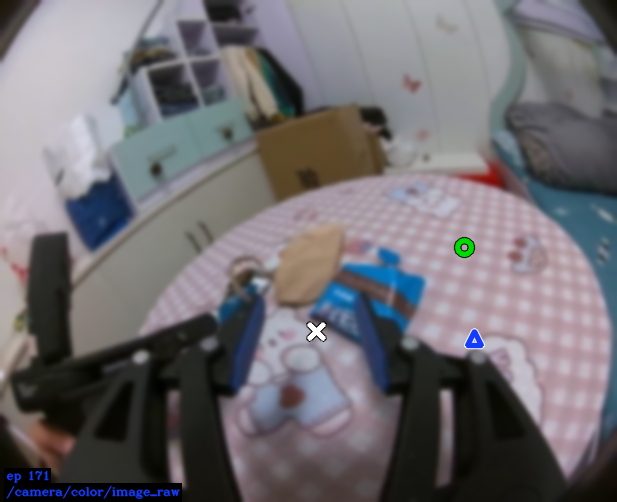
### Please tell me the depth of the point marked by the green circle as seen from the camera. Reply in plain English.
The z-distance from the camera to the point marked by the green circle is 21.2 cm.

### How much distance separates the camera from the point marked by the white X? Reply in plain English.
Seen from the camera, the point marked by the white X lies at a depth of 19.4 cm.

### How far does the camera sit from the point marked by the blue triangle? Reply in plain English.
The camera is separated from the point marked by the blue triangle by 13.2 cm.

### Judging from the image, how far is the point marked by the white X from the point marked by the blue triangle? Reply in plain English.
The point marked by the white X and the point marked by the blue triangle are 13.0 cm apart.

